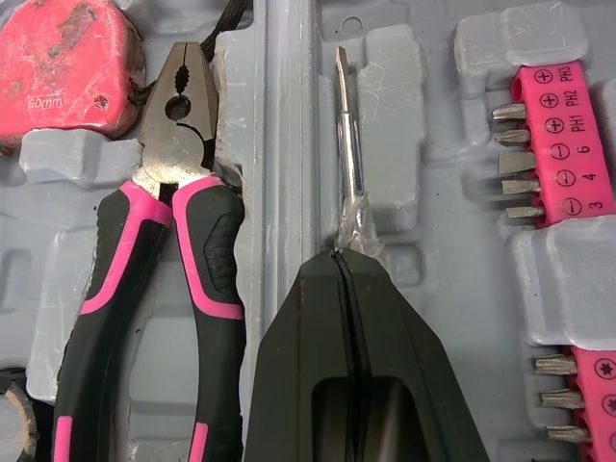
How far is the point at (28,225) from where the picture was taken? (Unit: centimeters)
13.8 centimeters
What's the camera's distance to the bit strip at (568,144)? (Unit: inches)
3.8 inches
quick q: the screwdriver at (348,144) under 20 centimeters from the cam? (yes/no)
Yes
